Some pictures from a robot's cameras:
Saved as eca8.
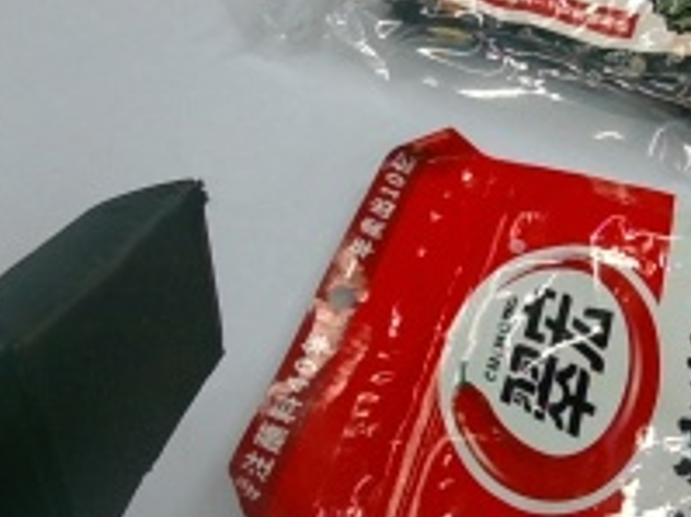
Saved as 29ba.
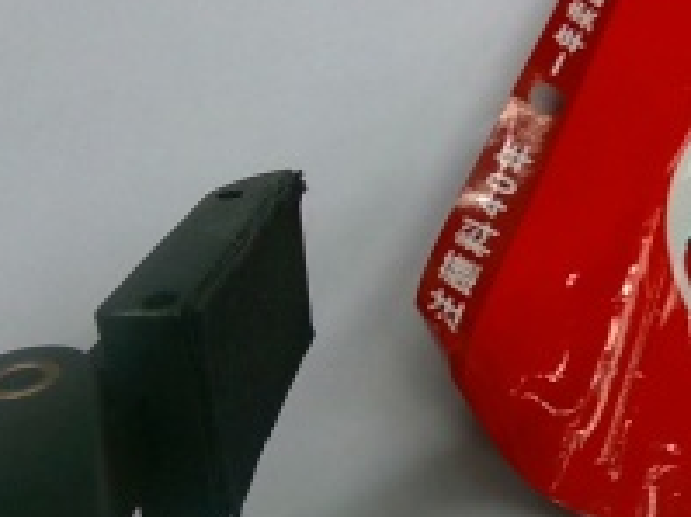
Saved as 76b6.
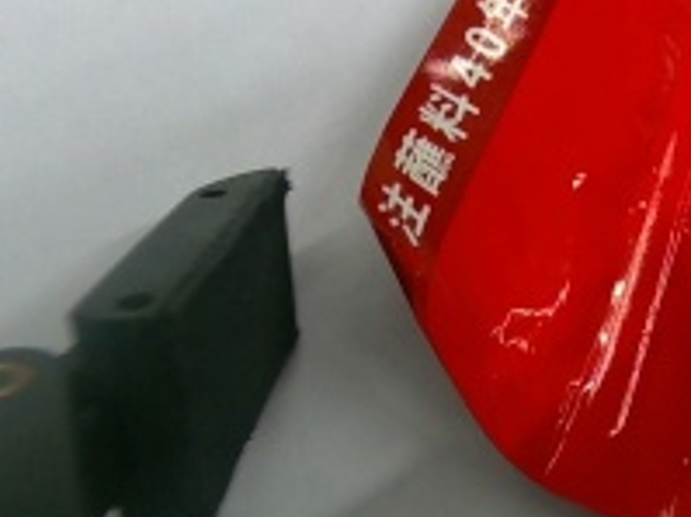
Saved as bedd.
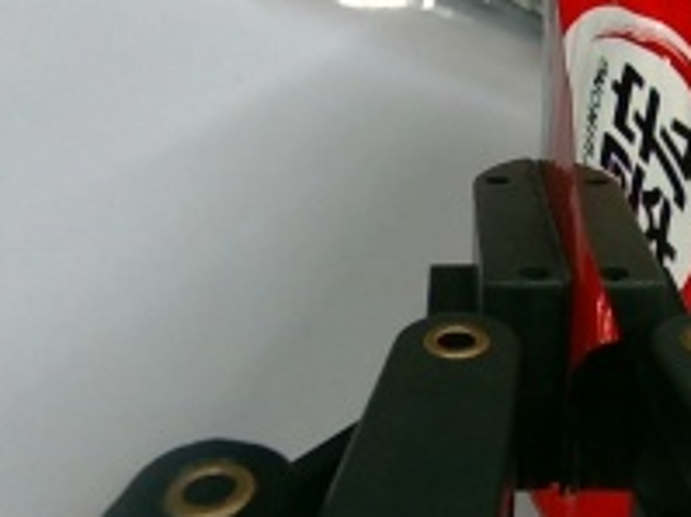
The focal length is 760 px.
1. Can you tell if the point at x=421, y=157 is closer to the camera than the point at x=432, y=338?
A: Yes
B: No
B
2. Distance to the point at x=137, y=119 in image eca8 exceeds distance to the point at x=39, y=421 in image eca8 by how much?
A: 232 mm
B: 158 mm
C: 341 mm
A
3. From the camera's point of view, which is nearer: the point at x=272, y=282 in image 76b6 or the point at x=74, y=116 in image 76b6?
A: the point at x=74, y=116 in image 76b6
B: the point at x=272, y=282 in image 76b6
B
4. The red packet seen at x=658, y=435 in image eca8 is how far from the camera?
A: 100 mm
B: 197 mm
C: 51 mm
B
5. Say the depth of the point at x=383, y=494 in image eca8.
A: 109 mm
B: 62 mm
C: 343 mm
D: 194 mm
D
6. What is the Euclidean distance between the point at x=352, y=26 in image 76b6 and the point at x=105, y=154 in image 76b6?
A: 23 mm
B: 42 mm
B
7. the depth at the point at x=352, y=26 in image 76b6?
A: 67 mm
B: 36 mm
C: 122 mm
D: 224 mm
C
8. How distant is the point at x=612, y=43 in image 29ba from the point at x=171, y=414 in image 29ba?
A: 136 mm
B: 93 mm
A
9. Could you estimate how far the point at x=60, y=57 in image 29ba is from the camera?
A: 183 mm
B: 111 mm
A
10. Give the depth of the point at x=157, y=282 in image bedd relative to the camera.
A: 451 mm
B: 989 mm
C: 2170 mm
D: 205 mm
D
